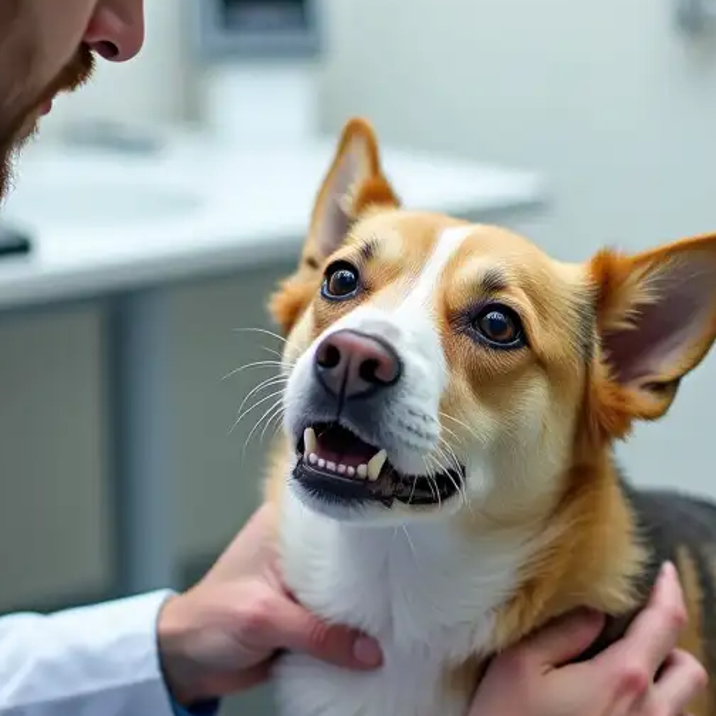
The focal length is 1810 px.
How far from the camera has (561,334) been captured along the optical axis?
131 cm

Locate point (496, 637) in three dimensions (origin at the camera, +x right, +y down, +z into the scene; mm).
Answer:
(98, 197, 1272)

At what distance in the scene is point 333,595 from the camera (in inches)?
51.7

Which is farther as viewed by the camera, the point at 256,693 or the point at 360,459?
the point at 256,693

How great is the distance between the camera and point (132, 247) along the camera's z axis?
2.17m

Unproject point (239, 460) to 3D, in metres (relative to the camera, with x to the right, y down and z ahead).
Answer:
(-0.22, 0.19, 3.36)

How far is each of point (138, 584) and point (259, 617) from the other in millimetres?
1111

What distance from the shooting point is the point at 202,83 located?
10.1 ft

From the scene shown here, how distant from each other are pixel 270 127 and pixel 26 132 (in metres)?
2.09

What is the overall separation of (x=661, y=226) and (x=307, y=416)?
1912 millimetres

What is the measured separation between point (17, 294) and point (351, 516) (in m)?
0.96

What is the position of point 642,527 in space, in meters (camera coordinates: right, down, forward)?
(0.22, 0.13, 1.37)

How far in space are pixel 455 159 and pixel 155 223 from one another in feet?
3.05

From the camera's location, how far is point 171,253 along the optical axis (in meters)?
2.17

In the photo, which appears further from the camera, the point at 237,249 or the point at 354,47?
the point at 354,47

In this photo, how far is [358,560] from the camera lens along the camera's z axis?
51.0 inches

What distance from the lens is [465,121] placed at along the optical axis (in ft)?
10.6

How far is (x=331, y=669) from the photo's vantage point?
1.33 metres

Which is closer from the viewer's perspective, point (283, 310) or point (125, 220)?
point (283, 310)

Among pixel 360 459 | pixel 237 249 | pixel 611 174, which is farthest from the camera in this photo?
pixel 611 174

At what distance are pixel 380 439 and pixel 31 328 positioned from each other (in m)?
2.01

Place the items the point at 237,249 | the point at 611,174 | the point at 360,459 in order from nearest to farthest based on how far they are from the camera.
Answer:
1. the point at 360,459
2. the point at 237,249
3. the point at 611,174

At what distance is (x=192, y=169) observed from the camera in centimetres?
272
